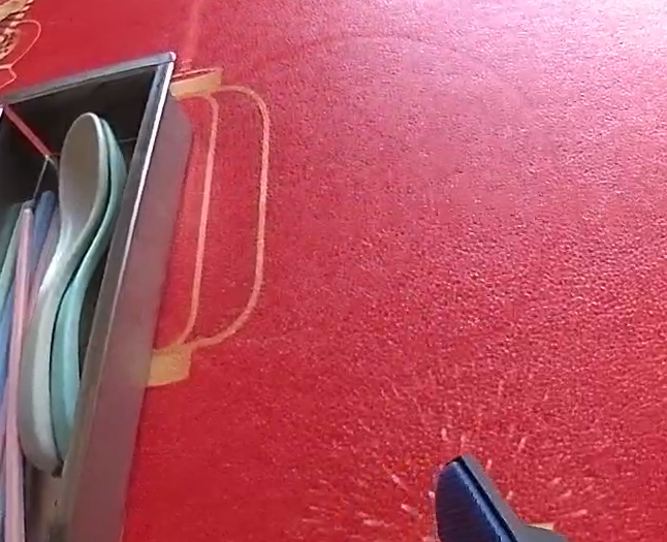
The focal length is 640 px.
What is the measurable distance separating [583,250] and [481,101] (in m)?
0.076

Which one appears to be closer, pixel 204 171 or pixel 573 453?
pixel 573 453

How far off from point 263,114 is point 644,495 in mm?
209

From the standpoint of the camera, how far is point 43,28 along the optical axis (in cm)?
35.3

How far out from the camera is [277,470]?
0.641 ft

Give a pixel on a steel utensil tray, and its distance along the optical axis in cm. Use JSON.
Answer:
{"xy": [117, 370], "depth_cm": 19.6}

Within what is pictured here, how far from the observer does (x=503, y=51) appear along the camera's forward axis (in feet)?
0.849

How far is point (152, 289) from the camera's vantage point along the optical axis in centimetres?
22.7

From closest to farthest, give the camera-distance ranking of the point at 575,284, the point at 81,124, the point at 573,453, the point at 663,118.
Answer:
the point at 573,453 → the point at 575,284 → the point at 663,118 → the point at 81,124

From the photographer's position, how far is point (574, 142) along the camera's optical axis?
9.07 inches

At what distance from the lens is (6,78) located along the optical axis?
1.102ft

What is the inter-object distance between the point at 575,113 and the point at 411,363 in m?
0.121

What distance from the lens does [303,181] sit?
247 millimetres

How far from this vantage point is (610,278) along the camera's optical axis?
0.202 metres

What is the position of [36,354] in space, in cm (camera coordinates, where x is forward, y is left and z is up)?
(20.7, 10.4, -2.9)

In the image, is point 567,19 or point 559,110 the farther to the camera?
point 567,19

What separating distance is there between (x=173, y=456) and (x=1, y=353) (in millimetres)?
89

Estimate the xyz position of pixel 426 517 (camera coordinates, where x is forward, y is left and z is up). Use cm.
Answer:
(17.9, -3.0, -7.2)
